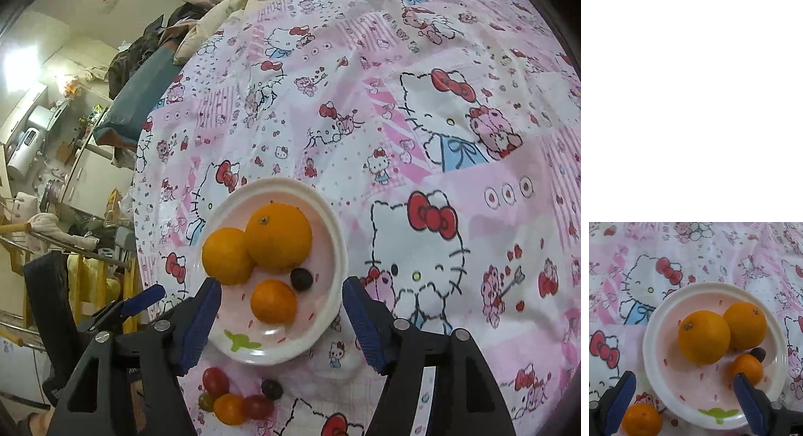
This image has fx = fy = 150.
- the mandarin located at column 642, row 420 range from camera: 127mm
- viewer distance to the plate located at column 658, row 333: 181mm
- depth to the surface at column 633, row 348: 174mm
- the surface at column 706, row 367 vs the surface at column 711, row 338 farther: the surface at column 706, row 367
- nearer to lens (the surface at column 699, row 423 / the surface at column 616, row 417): the surface at column 616, row 417
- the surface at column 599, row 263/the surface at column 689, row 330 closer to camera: the surface at column 689, row 330
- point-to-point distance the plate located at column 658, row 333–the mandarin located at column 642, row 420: 103mm
